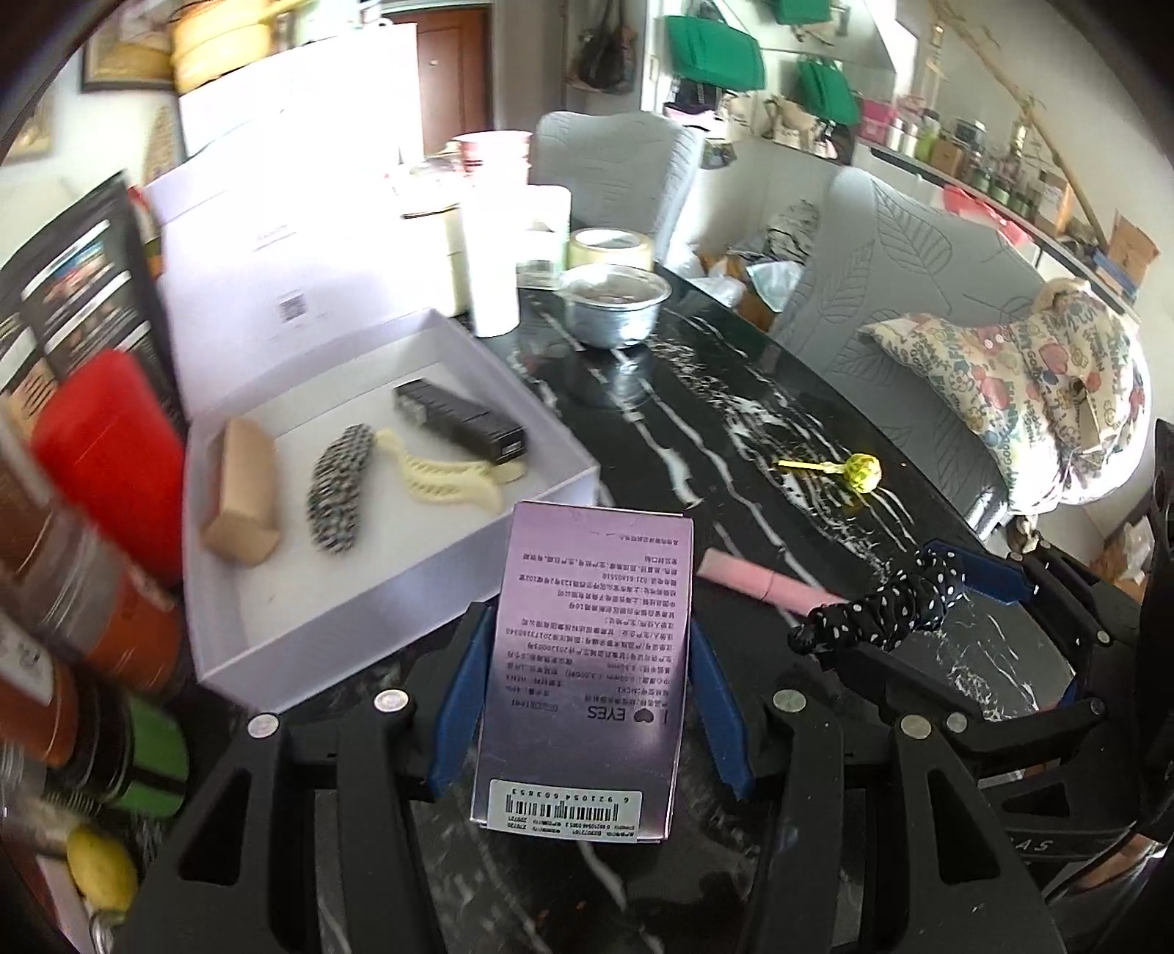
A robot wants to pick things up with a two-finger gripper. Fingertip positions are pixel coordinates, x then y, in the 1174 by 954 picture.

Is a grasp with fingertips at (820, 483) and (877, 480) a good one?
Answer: Yes

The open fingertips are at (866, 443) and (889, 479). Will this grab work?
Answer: No

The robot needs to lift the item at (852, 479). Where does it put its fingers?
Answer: [[798, 459], [886, 495]]

